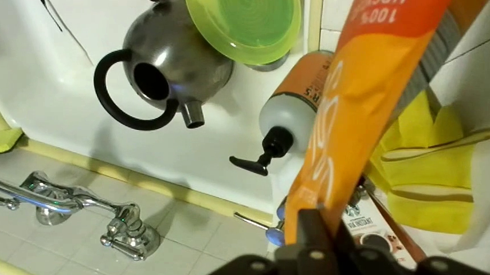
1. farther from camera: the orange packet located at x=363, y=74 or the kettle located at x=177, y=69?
the kettle
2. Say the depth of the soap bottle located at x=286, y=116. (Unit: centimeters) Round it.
42 centimeters
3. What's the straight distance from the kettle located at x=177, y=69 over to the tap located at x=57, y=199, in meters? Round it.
0.30 meters
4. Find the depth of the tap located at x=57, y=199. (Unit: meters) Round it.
0.71 meters
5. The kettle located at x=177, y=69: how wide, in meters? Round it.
0.20 meters
